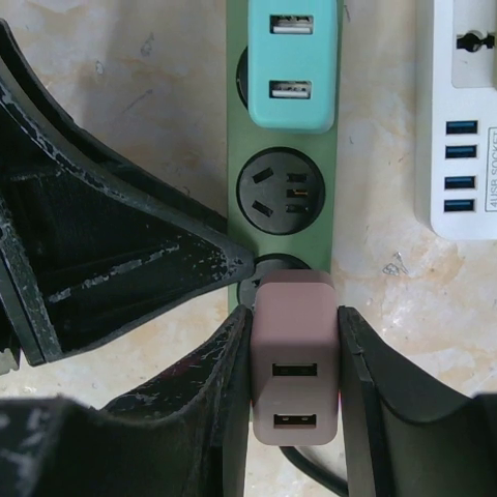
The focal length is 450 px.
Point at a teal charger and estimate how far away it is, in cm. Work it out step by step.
Location: (292, 25)
Opposite edges: (247, 65), (336, 66)
Apparent span = sqrt((336 - 247)**2 + (66 - 65)**2) = 89 px
Actual span ~ 2.6 cm
Depth = focal length * actual span / apparent span = 450 * 2.6 / 89 = 13.1 cm
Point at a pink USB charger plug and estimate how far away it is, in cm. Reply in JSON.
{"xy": [295, 344], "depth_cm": 12.1}
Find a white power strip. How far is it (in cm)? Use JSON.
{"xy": [485, 128], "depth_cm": 17.6}
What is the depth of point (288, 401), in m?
0.125
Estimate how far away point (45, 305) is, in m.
0.137
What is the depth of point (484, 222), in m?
0.185
